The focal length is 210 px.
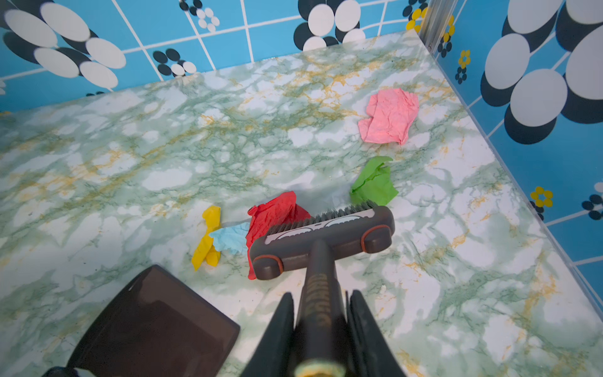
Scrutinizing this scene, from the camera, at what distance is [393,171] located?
347 mm

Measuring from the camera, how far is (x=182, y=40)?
1.365 ft

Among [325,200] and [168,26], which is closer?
[325,200]

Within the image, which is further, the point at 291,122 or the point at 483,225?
the point at 291,122

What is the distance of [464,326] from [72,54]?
76.1 centimetres

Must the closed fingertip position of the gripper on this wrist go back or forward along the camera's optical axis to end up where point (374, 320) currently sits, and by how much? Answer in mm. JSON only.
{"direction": "back", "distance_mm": 19}

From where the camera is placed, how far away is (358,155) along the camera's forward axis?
36.3 cm

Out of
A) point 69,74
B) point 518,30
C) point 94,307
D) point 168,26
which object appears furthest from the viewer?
point 69,74

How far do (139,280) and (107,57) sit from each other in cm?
41.2

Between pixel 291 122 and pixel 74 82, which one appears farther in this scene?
pixel 74 82

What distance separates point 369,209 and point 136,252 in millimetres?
355

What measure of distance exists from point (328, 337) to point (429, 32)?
1.984 ft

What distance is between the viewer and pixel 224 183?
35.5 centimetres

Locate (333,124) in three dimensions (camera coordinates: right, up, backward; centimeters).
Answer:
(2.8, 10.1, -39.3)

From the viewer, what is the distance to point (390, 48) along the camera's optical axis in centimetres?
46.9

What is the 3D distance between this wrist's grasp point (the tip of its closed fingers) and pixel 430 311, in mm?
242

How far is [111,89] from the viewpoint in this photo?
462 mm

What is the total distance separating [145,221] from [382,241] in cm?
37.1

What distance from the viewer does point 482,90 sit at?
1.351 feet

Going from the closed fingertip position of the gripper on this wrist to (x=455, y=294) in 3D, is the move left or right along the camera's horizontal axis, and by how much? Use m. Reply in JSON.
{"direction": "right", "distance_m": 0.176}

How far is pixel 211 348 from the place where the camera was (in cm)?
6.3

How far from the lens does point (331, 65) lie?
45.8 centimetres

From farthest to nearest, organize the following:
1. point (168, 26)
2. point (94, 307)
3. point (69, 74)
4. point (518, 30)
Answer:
point (69, 74)
point (168, 26)
point (518, 30)
point (94, 307)

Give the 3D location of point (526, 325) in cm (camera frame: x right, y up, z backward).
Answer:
(24.9, -16.1, -25.3)

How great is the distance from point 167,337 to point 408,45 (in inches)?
25.35

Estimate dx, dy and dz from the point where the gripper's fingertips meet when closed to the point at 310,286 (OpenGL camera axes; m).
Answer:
(-0.002, 0.006, -0.001)

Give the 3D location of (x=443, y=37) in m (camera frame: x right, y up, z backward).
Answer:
(0.286, 0.310, -0.483)
